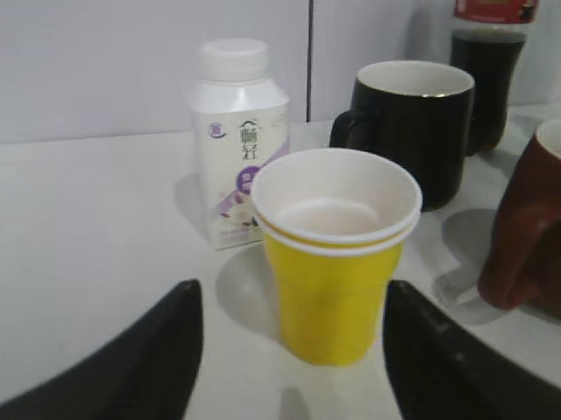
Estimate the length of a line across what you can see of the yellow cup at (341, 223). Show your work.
Physical size ≈ 9.7 cm
Edge pixels: (326, 148), (368, 349)
Size in the image = √((368 − 326)² + (349 − 148)²) = 205 px
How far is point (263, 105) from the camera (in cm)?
24.1
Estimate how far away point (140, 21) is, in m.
0.392
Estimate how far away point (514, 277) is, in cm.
19.9
